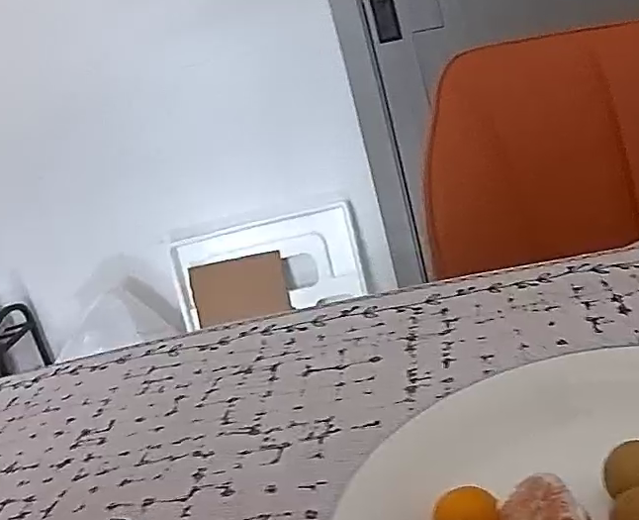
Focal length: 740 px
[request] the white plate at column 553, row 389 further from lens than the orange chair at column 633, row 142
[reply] No
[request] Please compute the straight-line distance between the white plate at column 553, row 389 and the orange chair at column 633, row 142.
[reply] About 55 centimetres
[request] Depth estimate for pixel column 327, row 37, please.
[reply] About 167 centimetres
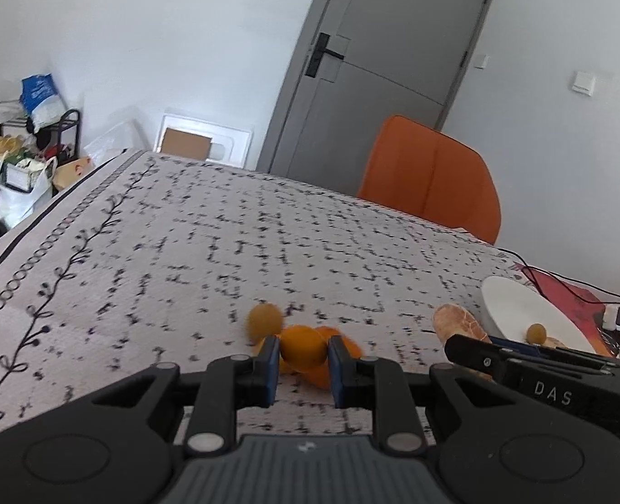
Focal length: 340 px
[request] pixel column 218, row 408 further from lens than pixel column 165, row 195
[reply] No
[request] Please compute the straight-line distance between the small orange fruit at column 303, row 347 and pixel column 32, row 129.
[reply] About 187 centimetres
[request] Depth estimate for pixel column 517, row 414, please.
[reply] About 6 centimetres
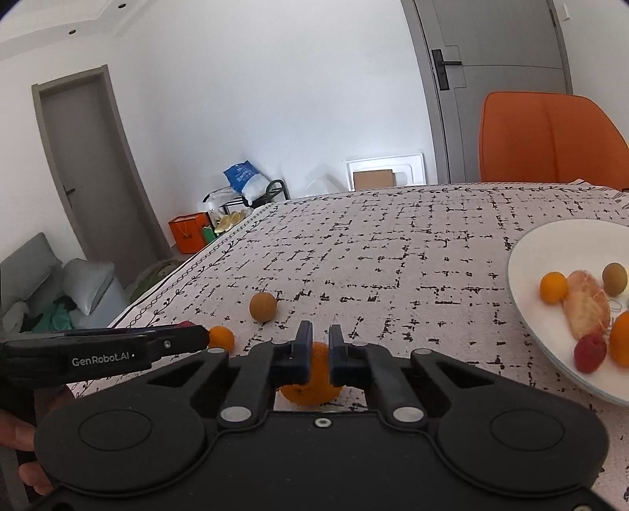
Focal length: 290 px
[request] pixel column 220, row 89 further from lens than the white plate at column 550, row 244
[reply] Yes
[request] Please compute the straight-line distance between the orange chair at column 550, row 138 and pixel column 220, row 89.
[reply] About 197 centimetres
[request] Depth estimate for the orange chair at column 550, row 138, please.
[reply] About 52 centimetres
